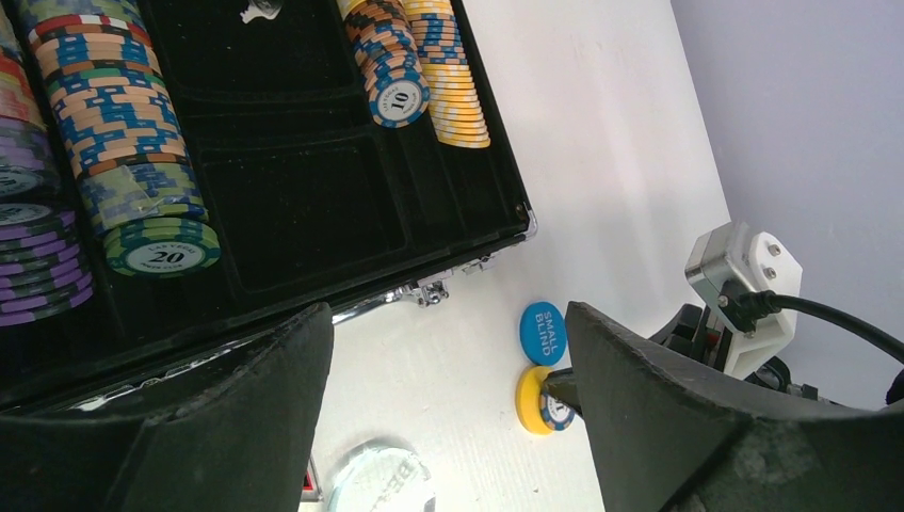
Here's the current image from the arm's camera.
[request] What's the z-distance of the blue disc near (544, 336) from the camera? In millimetres, please. No need to be exact.
[reply] 355 mm
[request] How far should the hand move laterally to line up with the blue disc near (544, 336)? In millimetres, please. No need to be exact.
[reply] Right by 71 mm
[request] What's the sideways correction so the jaws line up with the yellow disc near (532, 379)? In millimetres, please. No need to be exact.
[reply] Right by 60 mm
[request] Looking down the gripper's axis, how far ahead of the tips is the yellow disc near (532, 379)? In millimetres, please. No need to be exact.
[reply] 65 mm
